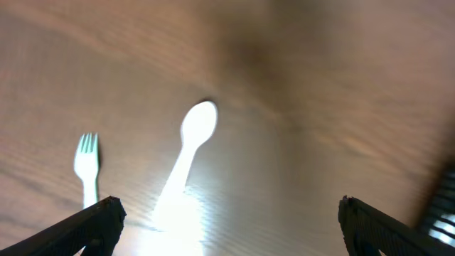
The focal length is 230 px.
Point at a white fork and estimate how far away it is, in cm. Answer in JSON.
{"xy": [86, 157], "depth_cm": 27.6}
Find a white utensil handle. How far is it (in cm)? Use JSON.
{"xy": [90, 198], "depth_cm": 28.4}
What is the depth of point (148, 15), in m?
0.28
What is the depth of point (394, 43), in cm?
29.0
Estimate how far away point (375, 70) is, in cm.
29.1
